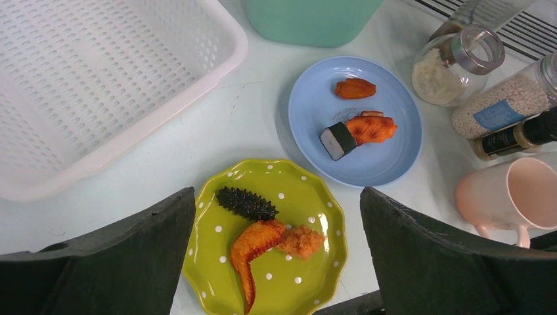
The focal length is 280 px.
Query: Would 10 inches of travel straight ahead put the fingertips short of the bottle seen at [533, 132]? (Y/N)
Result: N
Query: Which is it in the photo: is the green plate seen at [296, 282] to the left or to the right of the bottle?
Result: left
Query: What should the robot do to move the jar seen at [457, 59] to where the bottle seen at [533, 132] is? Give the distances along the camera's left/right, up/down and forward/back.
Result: 3.7 inches to the right, 3.8 inches down, 0.2 inches back
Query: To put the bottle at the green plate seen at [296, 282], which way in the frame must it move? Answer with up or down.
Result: down
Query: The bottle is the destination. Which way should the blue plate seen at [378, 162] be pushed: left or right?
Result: right
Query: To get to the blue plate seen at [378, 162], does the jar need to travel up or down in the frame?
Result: down
